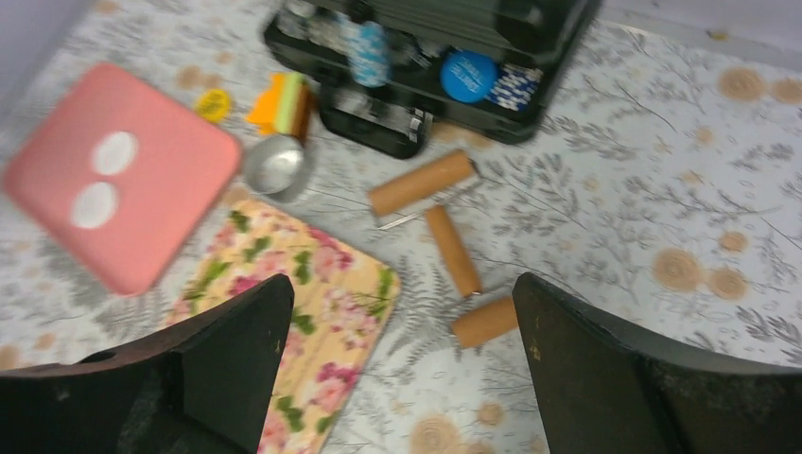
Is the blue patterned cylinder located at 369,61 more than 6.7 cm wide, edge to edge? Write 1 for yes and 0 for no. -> 0
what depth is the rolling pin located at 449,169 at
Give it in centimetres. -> 40.3 cm.
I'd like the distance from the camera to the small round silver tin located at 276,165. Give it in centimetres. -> Roughly 47.5 cm from the viewpoint.
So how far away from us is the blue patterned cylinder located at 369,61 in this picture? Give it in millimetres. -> It's 383 mm away.
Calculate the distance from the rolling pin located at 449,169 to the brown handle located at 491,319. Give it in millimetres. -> About 148 mm apart.
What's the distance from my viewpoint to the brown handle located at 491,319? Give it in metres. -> That's 0.357 m.
